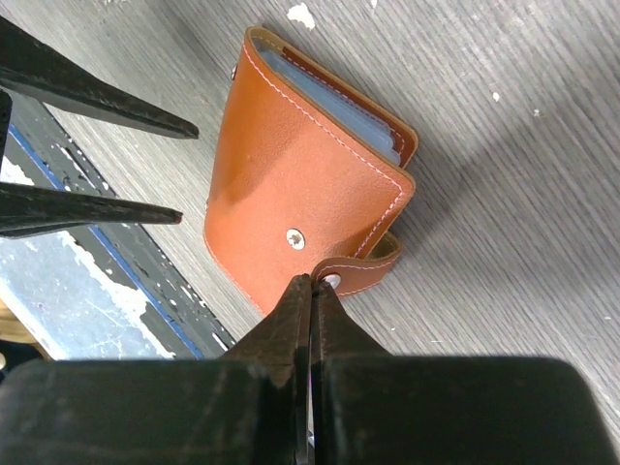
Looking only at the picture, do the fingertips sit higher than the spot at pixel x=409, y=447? Yes
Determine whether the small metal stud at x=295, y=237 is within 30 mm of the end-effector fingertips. Yes
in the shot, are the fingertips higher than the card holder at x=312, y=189 No
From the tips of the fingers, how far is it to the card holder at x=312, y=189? 3.5 cm
